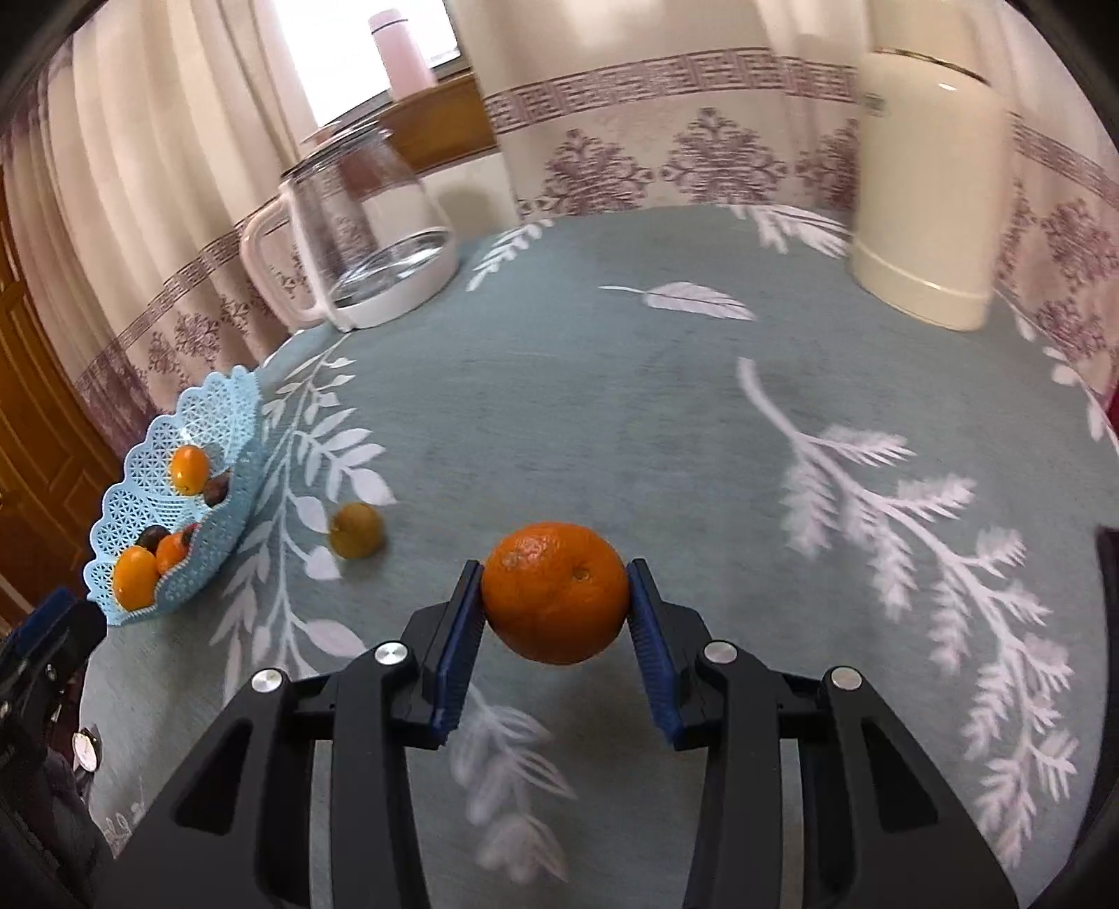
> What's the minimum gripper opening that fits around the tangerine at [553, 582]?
3.8 cm
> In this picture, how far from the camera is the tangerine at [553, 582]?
10.1 cm
